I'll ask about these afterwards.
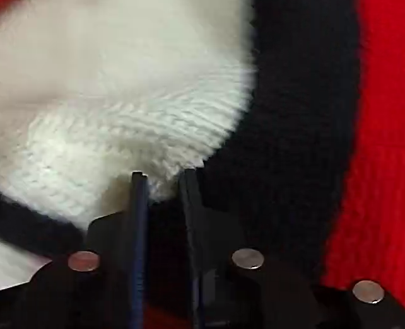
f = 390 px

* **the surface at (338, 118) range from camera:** 13 centimetres
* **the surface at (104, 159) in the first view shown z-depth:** 13 centimetres
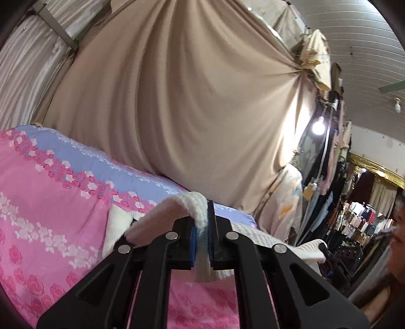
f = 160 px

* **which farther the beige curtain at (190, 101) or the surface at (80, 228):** the beige curtain at (190, 101)
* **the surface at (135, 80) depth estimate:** 61 centimetres
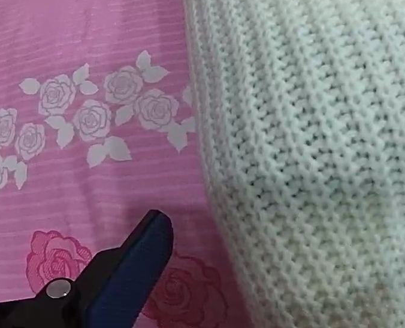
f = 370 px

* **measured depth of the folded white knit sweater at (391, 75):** 9 centimetres
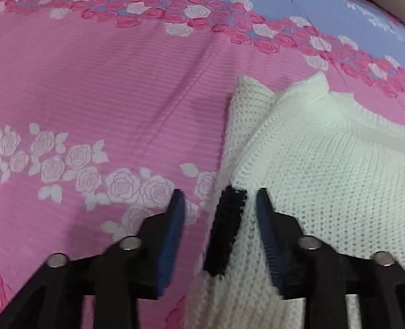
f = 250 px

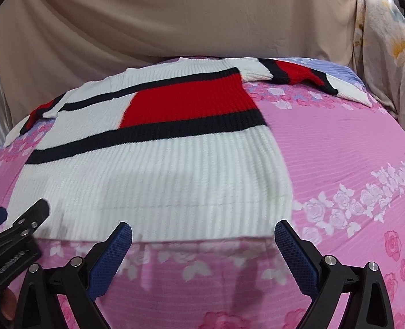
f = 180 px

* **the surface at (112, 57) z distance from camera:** 46 centimetres
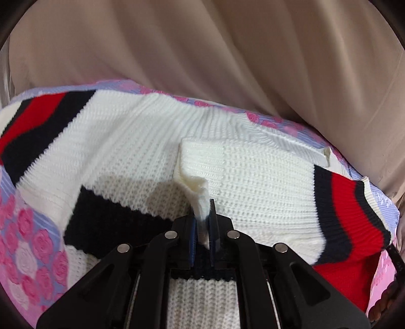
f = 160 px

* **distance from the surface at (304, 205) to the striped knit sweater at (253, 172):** 8 centimetres
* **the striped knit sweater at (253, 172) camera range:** 14 centimetres
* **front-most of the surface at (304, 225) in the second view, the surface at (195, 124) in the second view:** the surface at (195, 124) in the second view
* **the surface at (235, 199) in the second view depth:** 103 centimetres
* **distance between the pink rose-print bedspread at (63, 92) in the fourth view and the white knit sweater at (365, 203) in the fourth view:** 28 centimetres
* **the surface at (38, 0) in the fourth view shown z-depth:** 32 centimetres
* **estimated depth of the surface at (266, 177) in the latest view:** 14 centimetres
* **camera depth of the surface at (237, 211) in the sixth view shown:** 12 centimetres
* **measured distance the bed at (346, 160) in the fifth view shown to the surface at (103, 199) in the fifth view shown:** 31 centimetres
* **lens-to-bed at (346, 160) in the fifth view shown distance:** 19 centimetres
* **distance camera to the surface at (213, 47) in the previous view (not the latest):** 46 centimetres
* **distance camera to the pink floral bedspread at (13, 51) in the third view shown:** 21 centimetres
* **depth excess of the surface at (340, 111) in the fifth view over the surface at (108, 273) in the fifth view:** 21 centimetres
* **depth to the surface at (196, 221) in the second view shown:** 10 centimetres
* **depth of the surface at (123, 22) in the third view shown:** 20 centimetres
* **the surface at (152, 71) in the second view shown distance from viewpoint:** 61 centimetres
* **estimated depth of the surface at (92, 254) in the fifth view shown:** 7 centimetres
